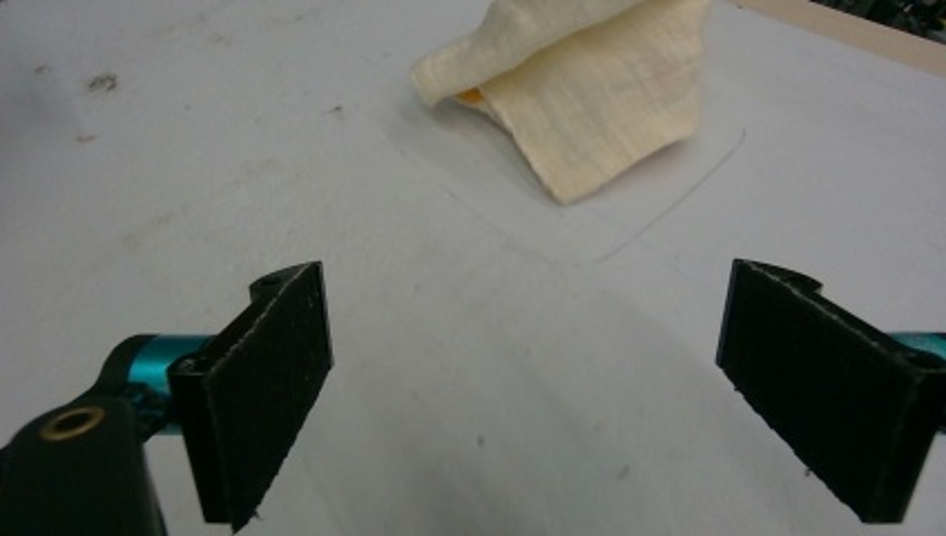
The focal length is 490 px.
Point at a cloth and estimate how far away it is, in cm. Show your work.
Position in the image: (576, 70)
Endpoints: (425, 101), (697, 101)
Size in pixels = 697 - 425 = 272 px
Physical size ≈ 12.7 cm
Depth = focal length · physical size / size in pixels = 490 · 12.7 / 272 = 22.9 cm
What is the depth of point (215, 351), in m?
0.07
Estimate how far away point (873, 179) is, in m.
0.21
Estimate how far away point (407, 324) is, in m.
0.18
